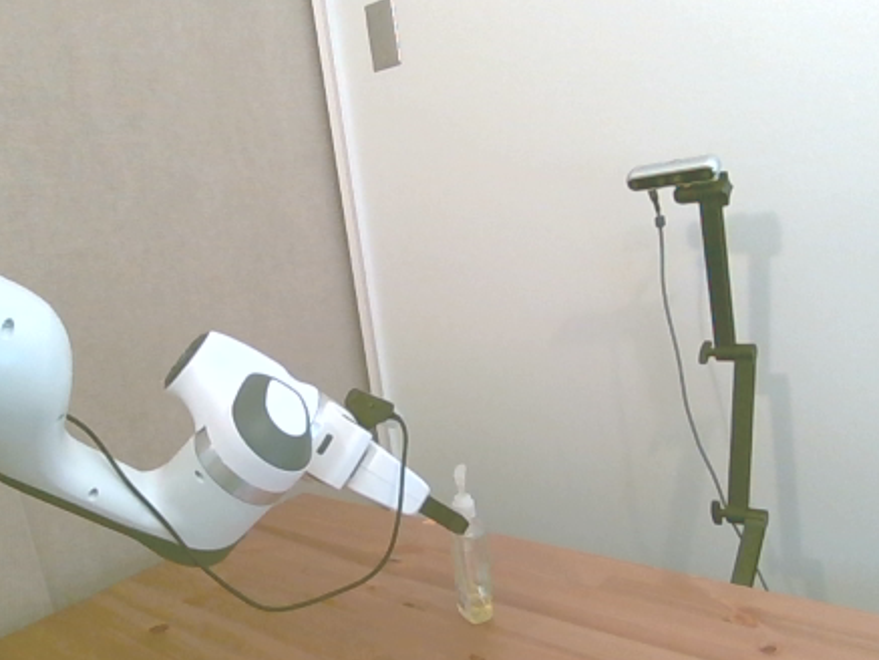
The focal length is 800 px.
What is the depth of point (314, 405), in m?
0.717
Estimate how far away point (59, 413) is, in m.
0.540
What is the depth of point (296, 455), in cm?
67.9
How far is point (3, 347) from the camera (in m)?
0.490
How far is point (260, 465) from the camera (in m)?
0.670
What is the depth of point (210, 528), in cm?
68.3
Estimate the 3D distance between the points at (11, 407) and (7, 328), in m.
0.056
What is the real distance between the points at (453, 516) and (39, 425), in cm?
44.9
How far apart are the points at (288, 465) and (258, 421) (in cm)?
4.8
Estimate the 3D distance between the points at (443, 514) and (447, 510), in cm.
0.6
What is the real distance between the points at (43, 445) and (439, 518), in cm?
41.9
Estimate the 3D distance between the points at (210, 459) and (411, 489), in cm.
20.0
